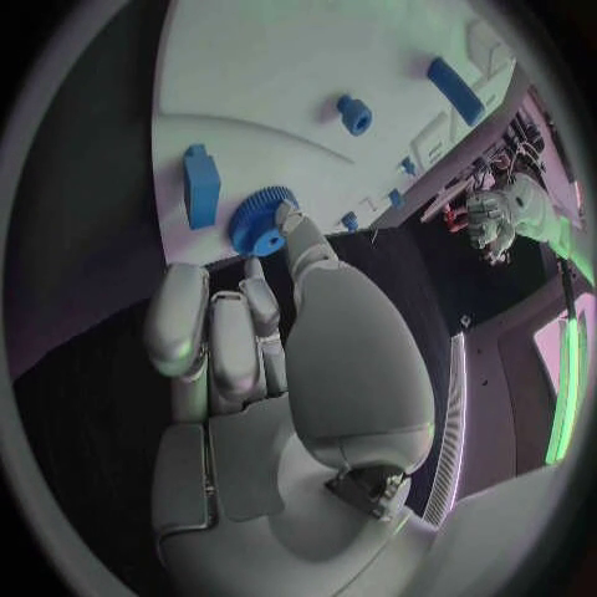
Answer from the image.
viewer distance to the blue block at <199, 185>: 1.9 in
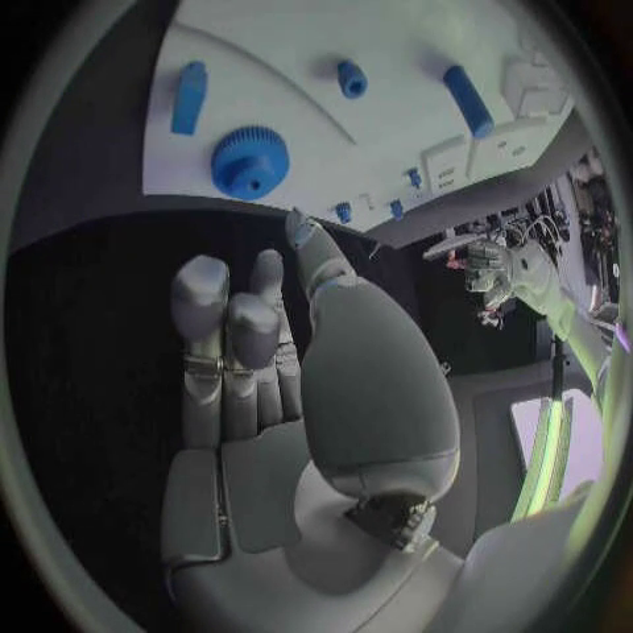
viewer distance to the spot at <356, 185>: 7.6 in
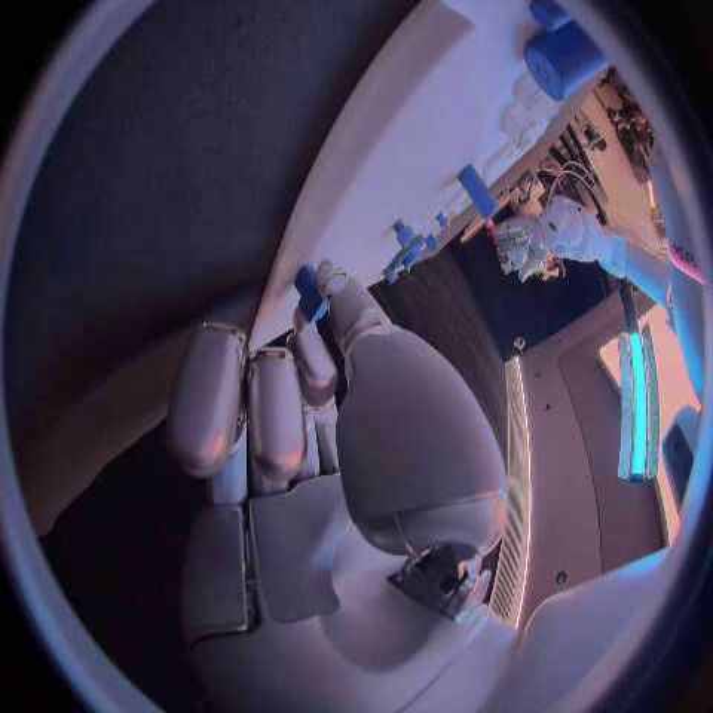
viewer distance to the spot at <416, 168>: 3.2 in
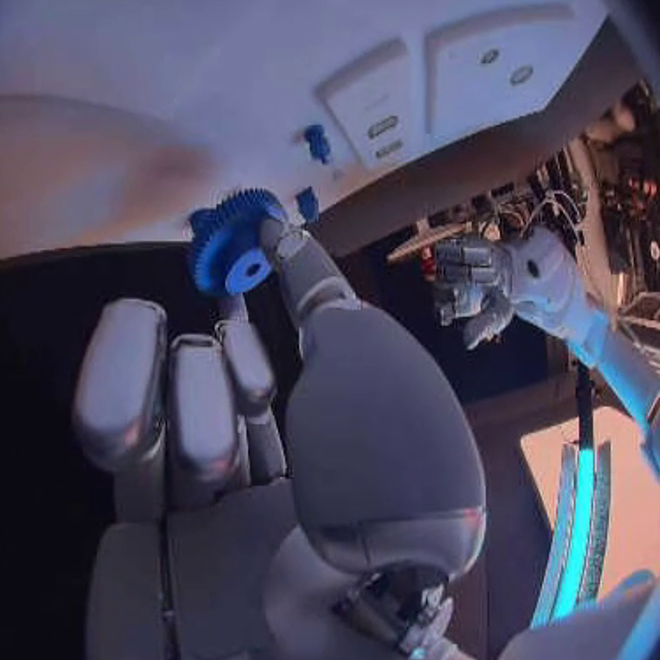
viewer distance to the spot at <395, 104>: 5.1 in
